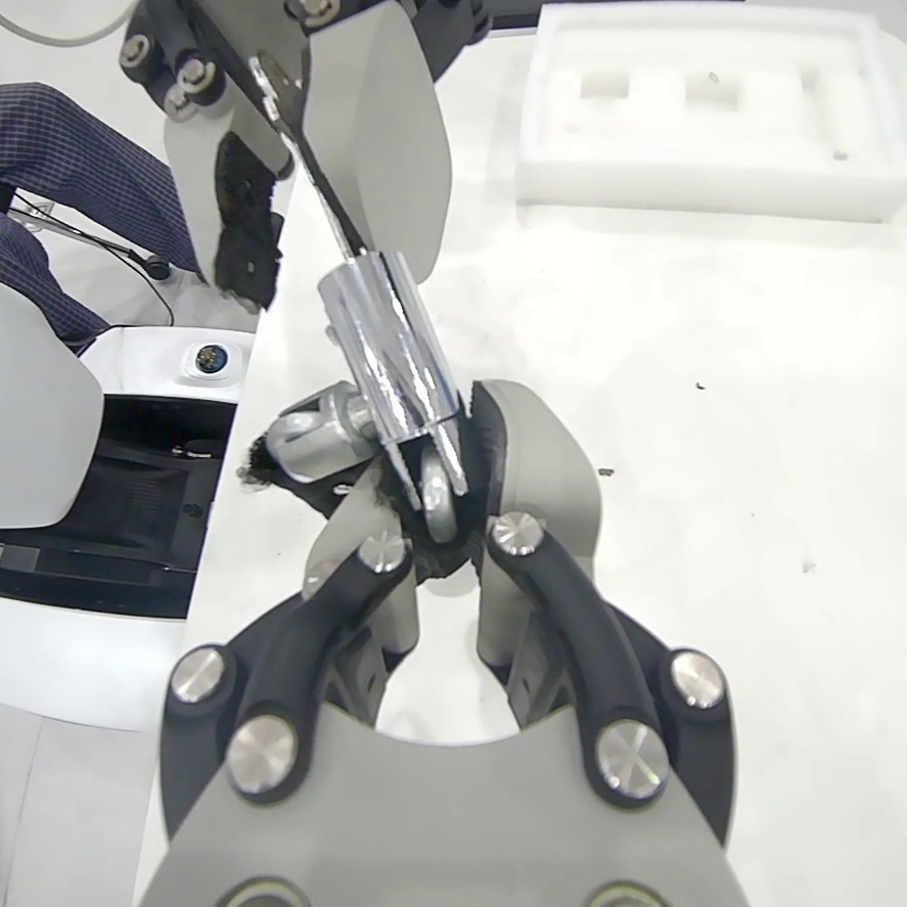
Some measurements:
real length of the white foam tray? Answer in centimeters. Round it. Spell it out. thirty centimetres
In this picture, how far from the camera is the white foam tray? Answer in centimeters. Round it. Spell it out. thirty-nine centimetres
